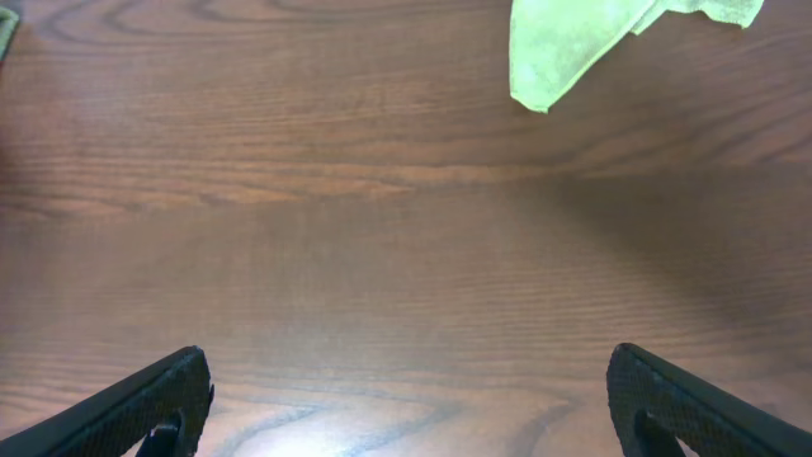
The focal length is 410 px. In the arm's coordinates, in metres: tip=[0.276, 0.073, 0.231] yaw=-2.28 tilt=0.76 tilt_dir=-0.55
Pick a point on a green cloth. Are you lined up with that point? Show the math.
Green cloth: pixel (565, 31)
Where the gripper would land, going straight down: (448, 368)
Offset right in the image: about 0.116 m
Offset up in the image: about 0.293 m
Image right, in the arm's axes = (cos(yaw), sin(yaw)) = (cos(-2.28), sin(-2.28)) = (-0.651, -0.759)
Image up, in the arm's axes = (-sin(yaw), cos(yaw)) = (0.759, -0.651)
Move = offset right * image right + offset up * image up = 0.116 * (-0.651, -0.759) + 0.293 * (0.759, -0.651) = (0.147, -0.279) m
Target = tip + move = (0.276, 0.073) + (0.147, -0.279) = (0.423, -0.206) m
Length of the move = sqrt(0.147^2 + (-0.279)^2) = 0.315 m
Lined up (within 0.02 m)? 0.315 >= 0.02, so no
